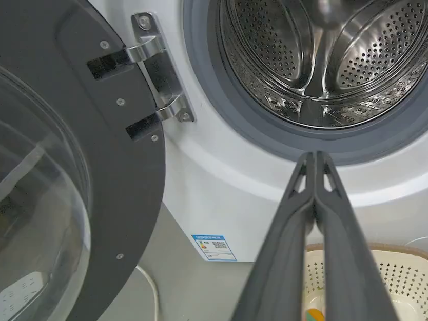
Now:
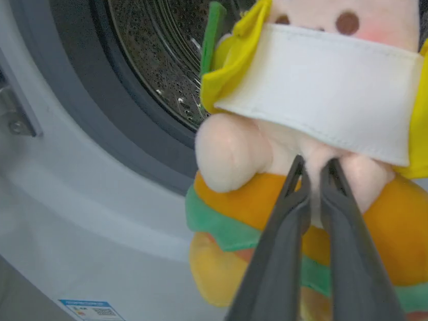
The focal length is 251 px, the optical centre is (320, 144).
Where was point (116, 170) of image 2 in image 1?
[236, 140]
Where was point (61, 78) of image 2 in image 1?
[211, 86]
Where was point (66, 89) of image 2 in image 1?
[213, 92]
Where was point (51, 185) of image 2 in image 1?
[199, 152]
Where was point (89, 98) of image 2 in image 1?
[225, 96]
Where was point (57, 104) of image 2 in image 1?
[207, 101]
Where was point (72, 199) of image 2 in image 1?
[210, 160]
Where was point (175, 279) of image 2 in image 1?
[269, 216]
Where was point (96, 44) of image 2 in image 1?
[223, 65]
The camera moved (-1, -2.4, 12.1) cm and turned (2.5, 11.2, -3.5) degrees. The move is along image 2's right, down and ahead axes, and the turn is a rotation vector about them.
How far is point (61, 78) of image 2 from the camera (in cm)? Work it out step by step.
Same point in image 1: (211, 86)
Lens distortion: too large to triangulate
Depth ≈ 17.2 cm
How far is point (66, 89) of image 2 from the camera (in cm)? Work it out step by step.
Same point in image 1: (213, 92)
Lens distortion: too large to triangulate
Depth ≈ 17.7 cm
